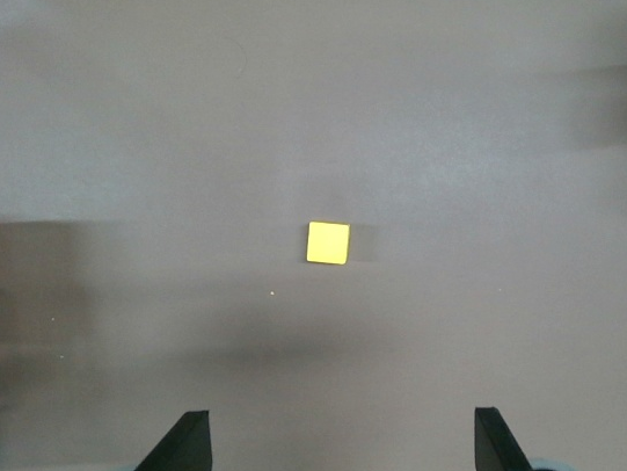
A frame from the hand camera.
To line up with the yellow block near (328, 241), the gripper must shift left.
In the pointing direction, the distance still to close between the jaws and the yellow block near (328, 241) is 39 cm.
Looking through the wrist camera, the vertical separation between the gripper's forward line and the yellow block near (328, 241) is 3 cm up.
